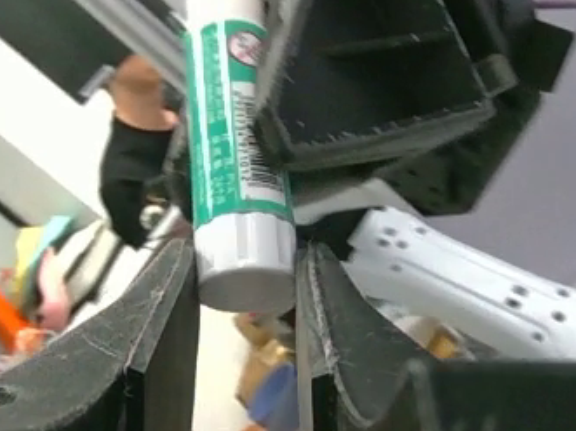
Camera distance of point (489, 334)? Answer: About 20.2 in
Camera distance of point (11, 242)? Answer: About 130.9 in
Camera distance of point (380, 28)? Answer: About 7.8 in
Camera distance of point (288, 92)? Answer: About 6.0 in
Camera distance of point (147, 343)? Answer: About 3.6 in
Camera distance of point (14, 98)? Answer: About 131.7 in
